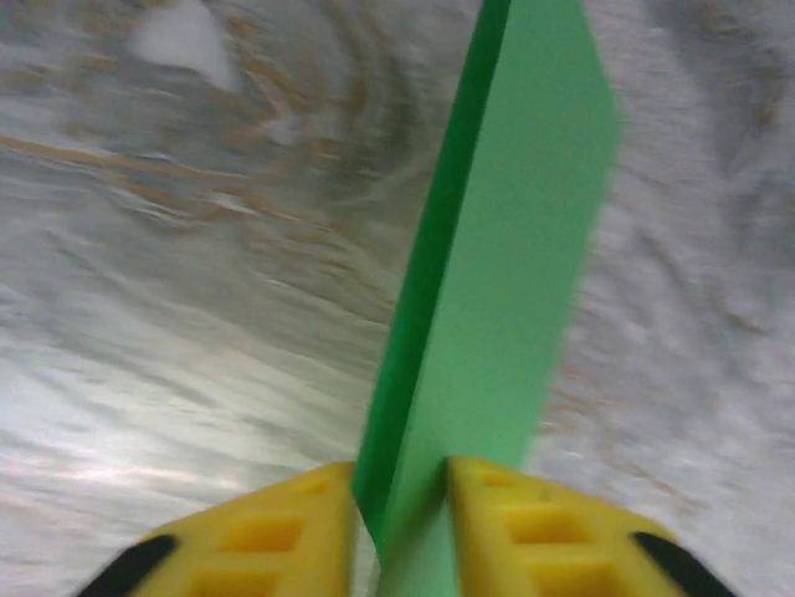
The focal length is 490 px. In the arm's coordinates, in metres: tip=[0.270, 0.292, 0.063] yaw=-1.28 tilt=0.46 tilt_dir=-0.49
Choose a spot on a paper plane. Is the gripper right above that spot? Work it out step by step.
Paper plane: at (509, 274)
Going straight down, the gripper lands at: (404, 482)
Gap right in the image ≈ 0.029 m
Gap up in the image ≈ 0.039 m
Image right, in the arm's axes = (cos(yaw), sin(yaw)) = (cos(-1.28), sin(-1.28)) = (0.287, -0.958)
Image up, in the arm's axes = (-sin(yaw), cos(yaw)) = (0.958, 0.287)
Move = gap right * image right + gap up * image up = 0.029 * (0.287, -0.958) + 0.039 * (0.958, 0.287) = (0.046, -0.017) m
Target = tip + move = (0.270, 0.292) + (0.046, -0.017) = (0.316, 0.275) m
Length of the move = sqrt(0.046^2 + (-0.017)^2) = 0.049 m
Lined up (within 0.02 m)? 0.049 >= 0.02, so no
